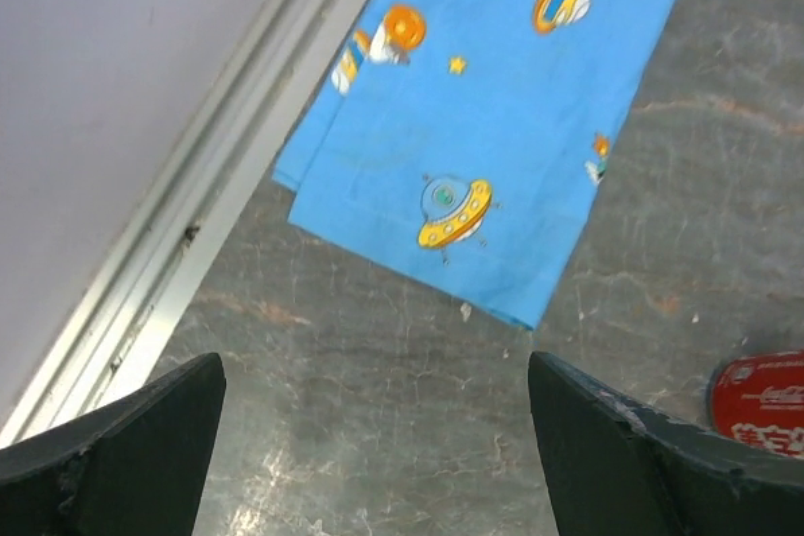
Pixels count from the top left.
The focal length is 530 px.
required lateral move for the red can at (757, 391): right
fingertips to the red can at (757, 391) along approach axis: 0.055 m
